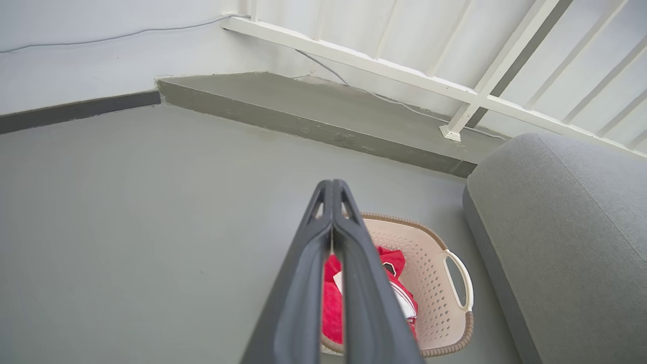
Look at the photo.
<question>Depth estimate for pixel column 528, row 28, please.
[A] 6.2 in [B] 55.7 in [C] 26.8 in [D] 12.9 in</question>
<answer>C</answer>
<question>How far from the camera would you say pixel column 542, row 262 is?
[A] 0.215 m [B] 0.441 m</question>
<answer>B</answer>
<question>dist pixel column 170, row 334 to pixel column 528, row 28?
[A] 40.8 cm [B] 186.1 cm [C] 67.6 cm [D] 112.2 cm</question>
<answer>D</answer>
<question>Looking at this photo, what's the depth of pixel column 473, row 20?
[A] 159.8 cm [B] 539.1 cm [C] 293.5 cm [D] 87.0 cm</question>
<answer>D</answer>
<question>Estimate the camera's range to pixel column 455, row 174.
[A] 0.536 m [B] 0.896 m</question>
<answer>B</answer>
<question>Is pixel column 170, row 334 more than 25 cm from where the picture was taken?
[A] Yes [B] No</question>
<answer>A</answer>
